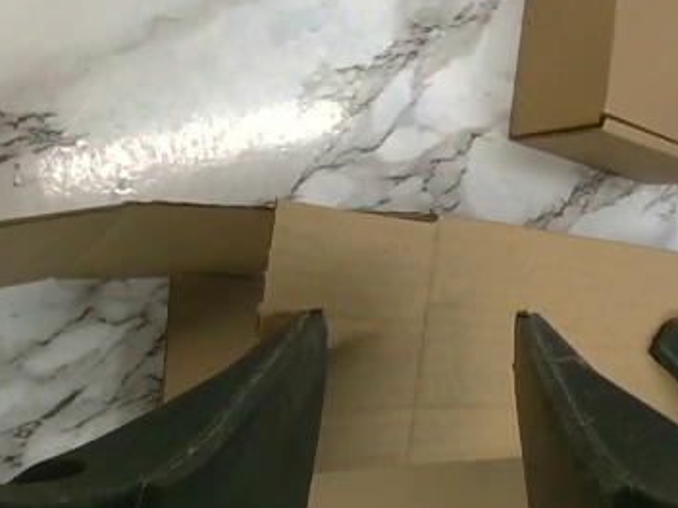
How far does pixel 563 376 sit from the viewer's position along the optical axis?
0.103 meters

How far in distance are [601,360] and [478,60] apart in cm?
15.0

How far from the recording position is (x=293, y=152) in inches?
10.40

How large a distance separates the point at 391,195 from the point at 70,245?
12.1 cm

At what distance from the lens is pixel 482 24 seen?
0.302 metres

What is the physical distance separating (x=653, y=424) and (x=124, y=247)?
15.8cm

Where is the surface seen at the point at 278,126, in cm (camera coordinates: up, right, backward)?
(4.4, -2.0, -26.1)

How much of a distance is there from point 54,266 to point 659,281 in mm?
168

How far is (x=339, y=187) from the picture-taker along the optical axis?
27.3 cm

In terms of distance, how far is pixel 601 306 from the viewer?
19.7 centimetres

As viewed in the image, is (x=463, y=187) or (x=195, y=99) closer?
(x=195, y=99)

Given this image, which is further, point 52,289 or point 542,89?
point 542,89

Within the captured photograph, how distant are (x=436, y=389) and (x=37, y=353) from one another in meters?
0.121

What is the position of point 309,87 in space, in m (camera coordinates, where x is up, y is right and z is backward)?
(0.058, -0.010, -0.266)

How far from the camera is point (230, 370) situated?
0.115 metres

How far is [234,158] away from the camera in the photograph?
10.01 inches

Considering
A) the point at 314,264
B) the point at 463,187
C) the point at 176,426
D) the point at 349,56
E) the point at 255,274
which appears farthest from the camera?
the point at 463,187

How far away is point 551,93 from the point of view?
28.8 centimetres

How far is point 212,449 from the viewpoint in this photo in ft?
0.277

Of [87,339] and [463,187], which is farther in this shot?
[463,187]

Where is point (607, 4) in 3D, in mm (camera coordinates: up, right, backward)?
(93, 100, -268)

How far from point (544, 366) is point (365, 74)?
18.8 centimetres

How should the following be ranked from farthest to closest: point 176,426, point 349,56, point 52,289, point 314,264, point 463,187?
point 463,187
point 349,56
point 52,289
point 314,264
point 176,426
